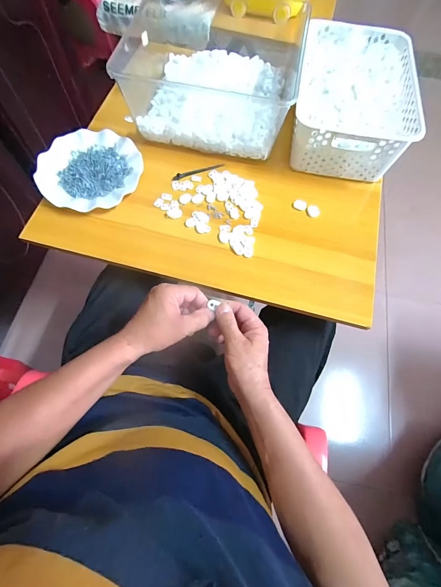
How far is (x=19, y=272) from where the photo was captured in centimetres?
89.4

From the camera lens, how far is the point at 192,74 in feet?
2.08

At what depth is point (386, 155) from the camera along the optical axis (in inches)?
19.97

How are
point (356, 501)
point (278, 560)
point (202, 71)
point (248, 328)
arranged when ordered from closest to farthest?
point (278, 560), point (248, 328), point (202, 71), point (356, 501)

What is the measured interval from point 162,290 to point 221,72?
527 mm

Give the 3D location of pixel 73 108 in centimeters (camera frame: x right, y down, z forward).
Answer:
(-46.7, -59.0, 95.0)

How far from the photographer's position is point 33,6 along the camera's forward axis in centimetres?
74.9

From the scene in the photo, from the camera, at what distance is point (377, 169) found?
0.54 m

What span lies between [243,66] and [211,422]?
27.52 inches

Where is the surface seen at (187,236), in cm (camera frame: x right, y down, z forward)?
(-5.7, -9.9, 51.8)

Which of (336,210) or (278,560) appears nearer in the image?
(278,560)

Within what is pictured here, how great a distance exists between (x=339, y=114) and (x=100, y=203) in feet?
1.46

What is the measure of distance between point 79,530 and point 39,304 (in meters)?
0.92

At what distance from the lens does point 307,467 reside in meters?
0.34

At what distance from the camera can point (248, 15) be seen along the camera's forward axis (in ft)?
2.52

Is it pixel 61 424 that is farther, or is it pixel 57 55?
pixel 57 55

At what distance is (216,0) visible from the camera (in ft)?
2.62

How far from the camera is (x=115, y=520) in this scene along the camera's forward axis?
0.755ft

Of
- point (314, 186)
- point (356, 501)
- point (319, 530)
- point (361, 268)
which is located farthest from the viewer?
point (356, 501)

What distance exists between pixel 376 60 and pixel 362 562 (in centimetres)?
79.2

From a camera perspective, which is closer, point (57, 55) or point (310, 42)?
point (310, 42)

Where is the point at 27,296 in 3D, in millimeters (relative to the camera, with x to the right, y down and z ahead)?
(-621, 9, 959)

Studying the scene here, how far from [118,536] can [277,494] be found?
196 millimetres
